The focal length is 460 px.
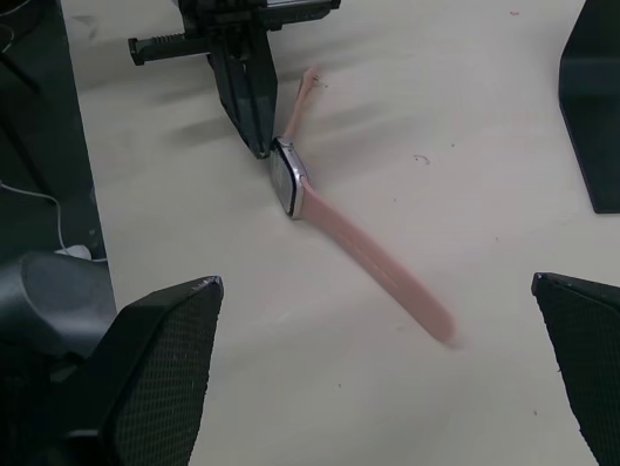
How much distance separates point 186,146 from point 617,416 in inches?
9.59

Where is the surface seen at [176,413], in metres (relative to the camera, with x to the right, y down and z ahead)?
(-0.022, 0.029, 0.074)

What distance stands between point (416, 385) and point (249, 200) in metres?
0.12

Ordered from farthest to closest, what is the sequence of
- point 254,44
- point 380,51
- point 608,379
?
point 380,51 → point 254,44 → point 608,379

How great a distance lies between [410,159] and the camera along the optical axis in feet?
0.82

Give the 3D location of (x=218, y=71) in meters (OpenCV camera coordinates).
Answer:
(-0.048, -0.085, 0.242)

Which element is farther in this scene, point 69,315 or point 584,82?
point 69,315

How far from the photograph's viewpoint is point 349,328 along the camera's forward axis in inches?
7.80

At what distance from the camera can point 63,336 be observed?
36.3 centimetres

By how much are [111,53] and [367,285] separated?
249 mm

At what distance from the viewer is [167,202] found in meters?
0.25

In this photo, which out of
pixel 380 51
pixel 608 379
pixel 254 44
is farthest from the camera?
pixel 380 51

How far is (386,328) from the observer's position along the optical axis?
196mm

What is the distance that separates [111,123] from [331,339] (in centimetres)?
19.3

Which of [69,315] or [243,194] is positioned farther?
[69,315]

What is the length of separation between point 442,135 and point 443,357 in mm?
131

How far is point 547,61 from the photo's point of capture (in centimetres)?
29.0

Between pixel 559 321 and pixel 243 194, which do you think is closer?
pixel 559 321

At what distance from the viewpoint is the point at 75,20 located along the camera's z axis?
1.135 feet

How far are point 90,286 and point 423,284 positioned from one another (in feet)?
0.98

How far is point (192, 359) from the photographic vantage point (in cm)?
8.3

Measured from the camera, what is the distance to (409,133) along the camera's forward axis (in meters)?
0.26

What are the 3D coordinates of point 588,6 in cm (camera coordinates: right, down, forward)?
(15.8, -12.8, 24.9)
